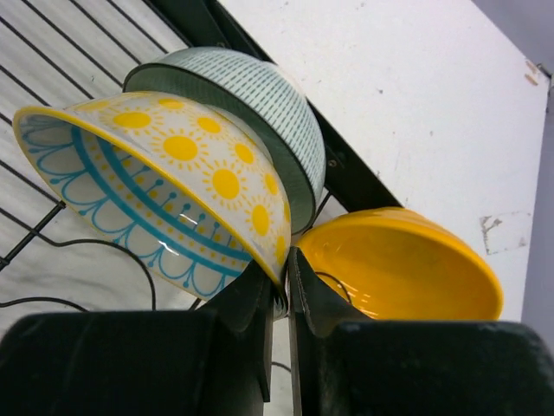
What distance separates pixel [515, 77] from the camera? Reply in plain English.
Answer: The range from the camera to pixel [515, 77] is 44.3 cm.
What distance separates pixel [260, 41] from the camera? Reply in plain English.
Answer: The range from the camera to pixel [260, 41] is 26.6 cm.
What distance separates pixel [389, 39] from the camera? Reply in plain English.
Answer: The range from the camera to pixel [389, 39] is 33.5 cm.
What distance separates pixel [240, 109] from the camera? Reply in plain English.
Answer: The range from the camera to pixel [240, 109] is 13.4 cm.
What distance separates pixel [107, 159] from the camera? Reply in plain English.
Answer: The range from the camera to pixel [107, 159] is 15.9 cm.
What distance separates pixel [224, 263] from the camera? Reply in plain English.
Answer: The range from the camera to pixel [224, 263] is 17.8 cm.
